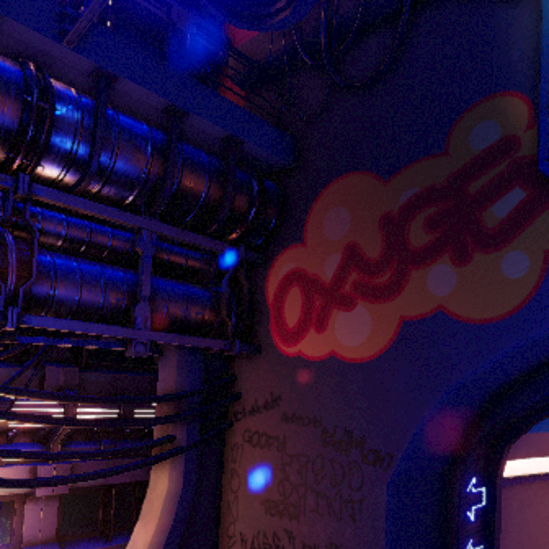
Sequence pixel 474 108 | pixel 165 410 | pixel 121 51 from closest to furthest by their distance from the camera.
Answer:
pixel 121 51 → pixel 474 108 → pixel 165 410

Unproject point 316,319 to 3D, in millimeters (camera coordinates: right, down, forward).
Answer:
(889, 1041, 11455)

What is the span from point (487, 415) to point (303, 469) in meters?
4.09

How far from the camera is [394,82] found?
11.4 meters

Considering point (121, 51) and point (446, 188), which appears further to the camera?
point (446, 188)

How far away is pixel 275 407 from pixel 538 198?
656 cm

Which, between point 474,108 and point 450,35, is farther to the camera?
point 450,35

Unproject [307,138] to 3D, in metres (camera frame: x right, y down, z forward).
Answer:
(0.73, -3.02, 12.69)

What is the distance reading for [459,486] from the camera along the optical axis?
11125 millimetres

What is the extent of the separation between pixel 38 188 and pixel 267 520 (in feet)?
27.2

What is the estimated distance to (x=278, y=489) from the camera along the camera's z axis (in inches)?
440

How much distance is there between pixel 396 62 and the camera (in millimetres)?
11447

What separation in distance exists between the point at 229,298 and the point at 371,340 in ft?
11.4

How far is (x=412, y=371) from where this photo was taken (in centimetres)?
971

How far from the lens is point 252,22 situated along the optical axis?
10.8 metres

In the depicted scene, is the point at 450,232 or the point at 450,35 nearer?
the point at 450,232

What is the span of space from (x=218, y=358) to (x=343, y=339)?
136 inches

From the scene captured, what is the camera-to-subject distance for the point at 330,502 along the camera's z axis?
10228mm

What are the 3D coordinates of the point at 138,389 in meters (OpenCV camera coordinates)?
(-3.91, 3.33, 14.42)

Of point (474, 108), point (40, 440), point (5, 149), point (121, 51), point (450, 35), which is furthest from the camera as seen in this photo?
point (40, 440)

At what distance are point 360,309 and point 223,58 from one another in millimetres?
11419

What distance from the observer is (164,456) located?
10.9 metres

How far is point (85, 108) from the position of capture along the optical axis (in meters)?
9.20
